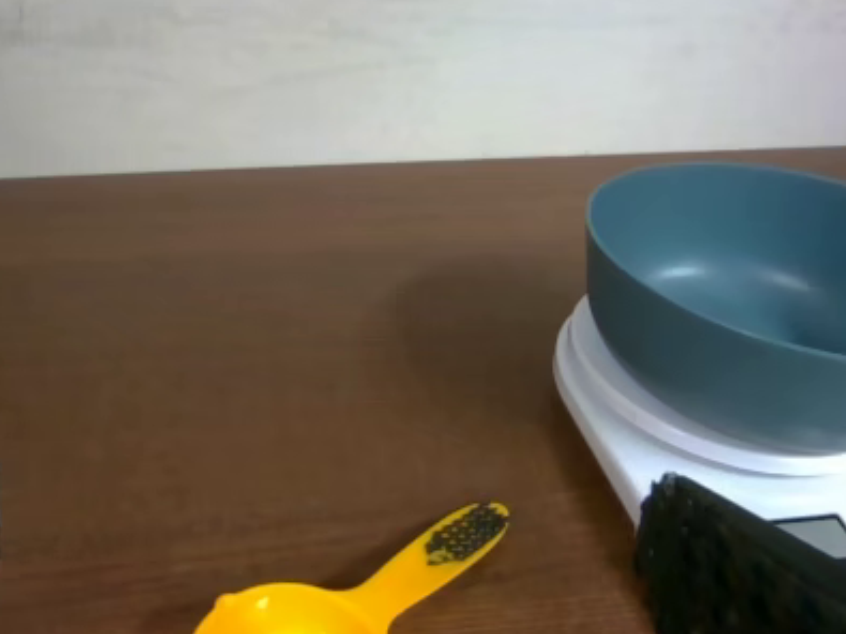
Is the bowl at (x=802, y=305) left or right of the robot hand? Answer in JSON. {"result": "right"}
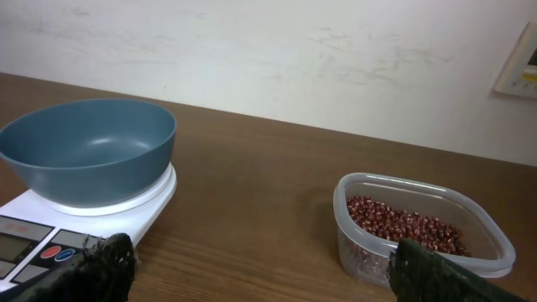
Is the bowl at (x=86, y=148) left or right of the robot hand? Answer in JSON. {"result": "left"}
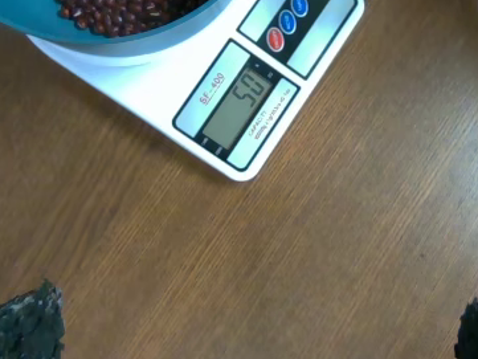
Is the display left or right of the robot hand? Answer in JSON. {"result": "left"}
